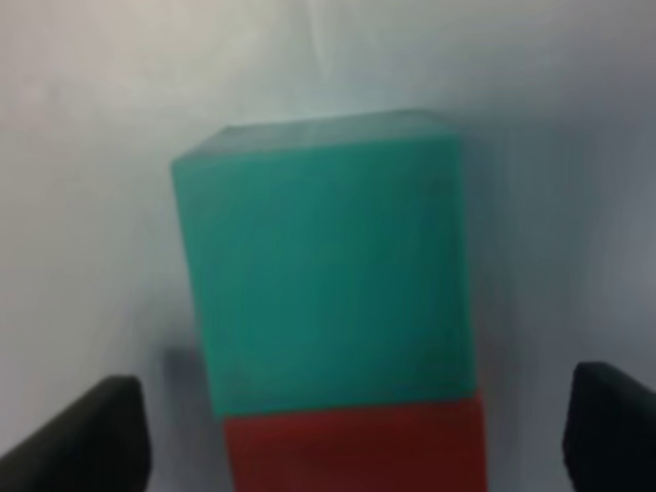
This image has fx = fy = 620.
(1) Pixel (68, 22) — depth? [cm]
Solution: Around 11.8 cm
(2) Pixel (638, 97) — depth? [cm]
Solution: Around 12.4 cm
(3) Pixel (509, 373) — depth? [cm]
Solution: Around 13.6 cm
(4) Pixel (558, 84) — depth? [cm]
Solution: Around 12.4 cm
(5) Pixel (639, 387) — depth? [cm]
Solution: Around 10.9 cm
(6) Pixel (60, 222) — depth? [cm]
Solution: Around 12.8 cm
